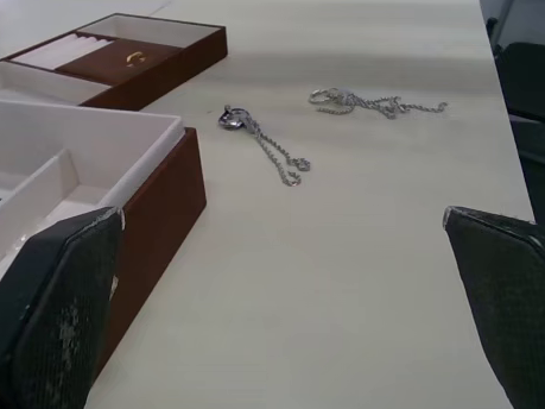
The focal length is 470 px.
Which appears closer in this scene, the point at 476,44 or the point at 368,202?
the point at 368,202

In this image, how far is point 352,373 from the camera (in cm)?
18.6

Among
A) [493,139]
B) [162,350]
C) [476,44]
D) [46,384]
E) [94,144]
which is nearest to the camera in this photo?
[46,384]

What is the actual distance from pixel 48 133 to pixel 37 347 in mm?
237

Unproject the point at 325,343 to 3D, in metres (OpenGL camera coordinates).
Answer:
(0.022, -0.057, -0.197)

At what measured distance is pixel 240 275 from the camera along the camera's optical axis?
0.752 feet

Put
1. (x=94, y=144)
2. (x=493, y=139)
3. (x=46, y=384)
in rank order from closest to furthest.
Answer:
1. (x=46, y=384)
2. (x=94, y=144)
3. (x=493, y=139)

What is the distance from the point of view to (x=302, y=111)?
35.8 cm

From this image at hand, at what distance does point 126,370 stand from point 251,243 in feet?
0.288

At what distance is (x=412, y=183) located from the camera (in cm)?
27.9

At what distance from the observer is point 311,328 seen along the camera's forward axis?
0.667 feet

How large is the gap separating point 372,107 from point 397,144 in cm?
5.3

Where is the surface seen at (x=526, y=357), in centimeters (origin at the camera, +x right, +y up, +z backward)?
(4.1, -2.4, -7.8)

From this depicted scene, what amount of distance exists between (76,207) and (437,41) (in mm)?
372

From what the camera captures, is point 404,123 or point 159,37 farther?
point 159,37

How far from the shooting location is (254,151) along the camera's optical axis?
317mm

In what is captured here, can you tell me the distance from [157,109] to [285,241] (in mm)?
190

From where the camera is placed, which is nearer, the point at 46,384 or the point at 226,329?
the point at 46,384

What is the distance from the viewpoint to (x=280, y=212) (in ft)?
0.870

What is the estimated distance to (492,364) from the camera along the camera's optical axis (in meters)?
0.089

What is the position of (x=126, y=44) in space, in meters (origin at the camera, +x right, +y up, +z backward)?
(-0.136, 0.149, -0.418)

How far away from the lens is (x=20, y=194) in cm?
24.0

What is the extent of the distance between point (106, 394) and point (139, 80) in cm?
25.4
